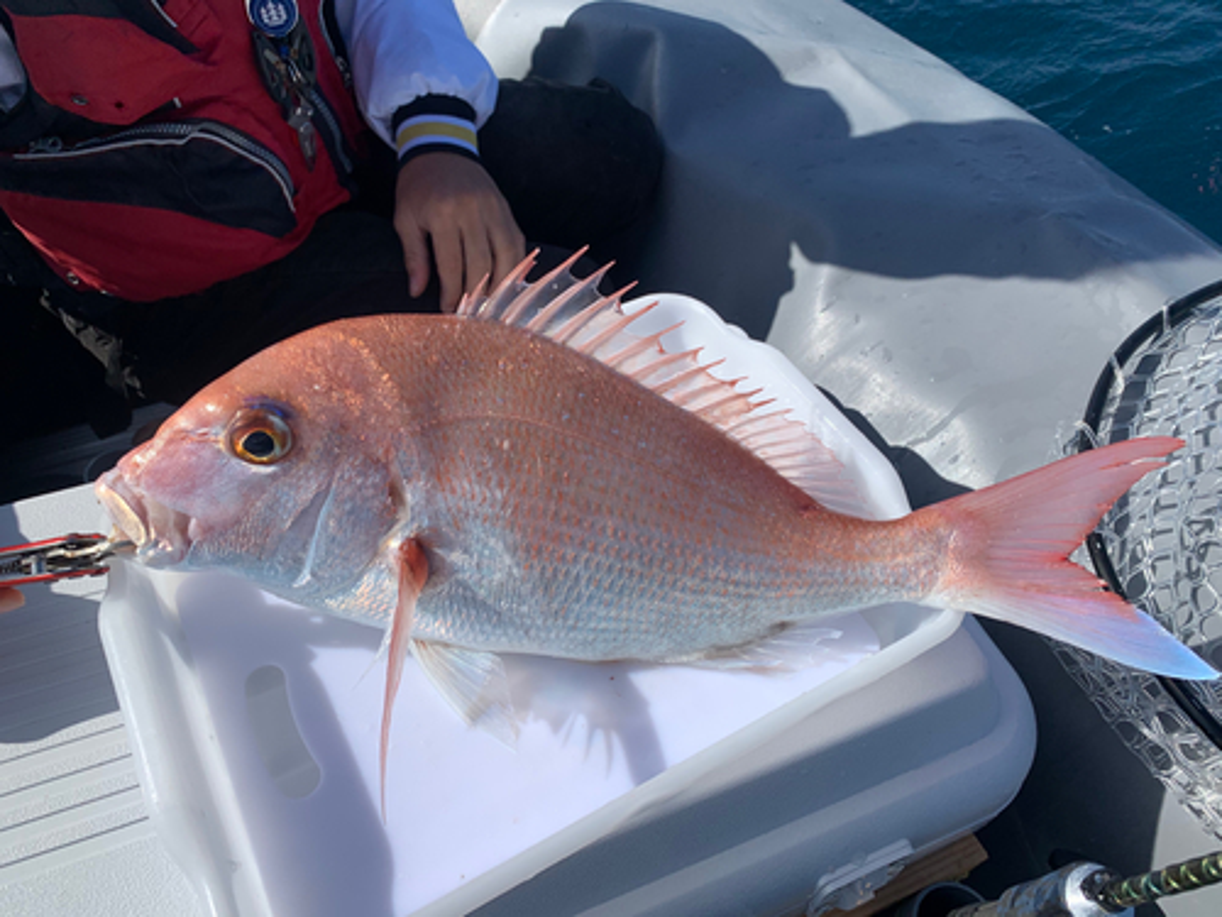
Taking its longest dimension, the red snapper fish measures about 63 cm.
